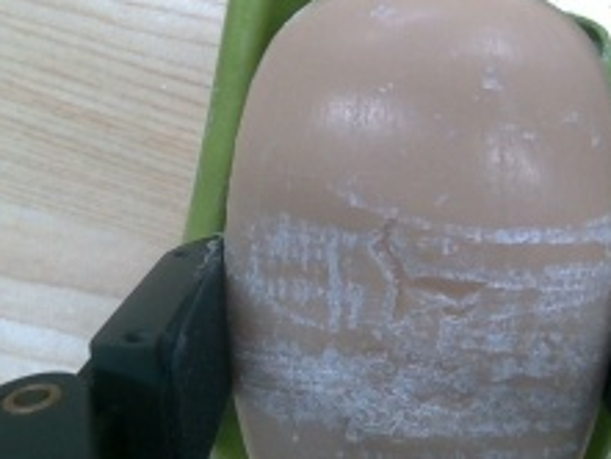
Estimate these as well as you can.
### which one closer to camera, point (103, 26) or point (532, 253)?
point (532, 253)

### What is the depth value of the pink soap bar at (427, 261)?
roughly 0.069 m

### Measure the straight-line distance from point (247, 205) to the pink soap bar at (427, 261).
roughly 0.024 m

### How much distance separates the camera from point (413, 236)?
roughly 0.069 m

